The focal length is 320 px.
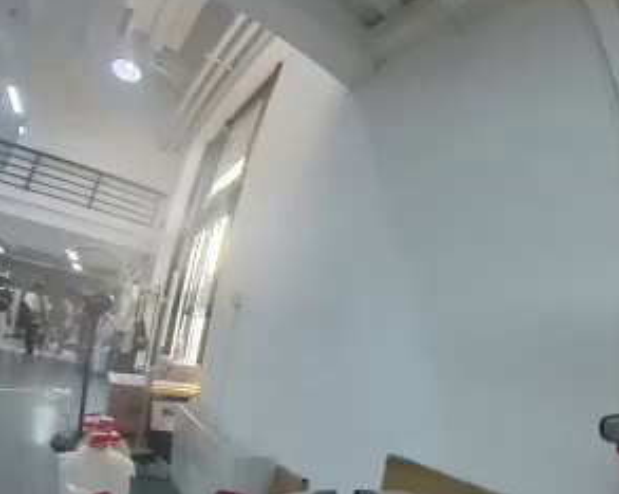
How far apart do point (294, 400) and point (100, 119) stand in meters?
6.96

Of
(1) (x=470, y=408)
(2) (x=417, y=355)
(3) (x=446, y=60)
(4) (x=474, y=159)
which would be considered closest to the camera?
(1) (x=470, y=408)

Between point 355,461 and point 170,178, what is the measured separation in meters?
6.91

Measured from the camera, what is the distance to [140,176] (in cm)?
634.4

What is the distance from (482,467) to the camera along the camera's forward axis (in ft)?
1.90

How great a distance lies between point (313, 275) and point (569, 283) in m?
1.02

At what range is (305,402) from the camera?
3.914ft

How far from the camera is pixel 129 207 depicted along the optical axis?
20.389ft

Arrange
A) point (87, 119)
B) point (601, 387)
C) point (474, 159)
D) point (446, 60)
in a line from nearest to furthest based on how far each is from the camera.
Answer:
point (601, 387)
point (474, 159)
point (446, 60)
point (87, 119)

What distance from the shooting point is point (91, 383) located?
149.30 inches

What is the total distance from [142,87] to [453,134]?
263.88 inches

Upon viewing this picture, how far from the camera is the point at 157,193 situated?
6.53 metres

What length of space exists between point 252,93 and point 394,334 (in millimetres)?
4995

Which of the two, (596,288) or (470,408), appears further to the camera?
(470,408)

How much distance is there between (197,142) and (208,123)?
66.0 cm

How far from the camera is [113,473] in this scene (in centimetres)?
91.9

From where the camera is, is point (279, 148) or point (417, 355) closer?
point (417, 355)

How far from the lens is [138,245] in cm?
612.5

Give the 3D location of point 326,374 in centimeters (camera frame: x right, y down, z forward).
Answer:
(6.1, 48.6, 115.1)

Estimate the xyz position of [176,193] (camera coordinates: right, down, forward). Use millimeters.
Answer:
(-2460, -1059, 5931)

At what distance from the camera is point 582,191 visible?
2.172ft

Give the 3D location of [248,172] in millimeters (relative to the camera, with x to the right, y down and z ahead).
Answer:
(-510, -634, 2732)

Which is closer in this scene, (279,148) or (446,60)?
(446,60)
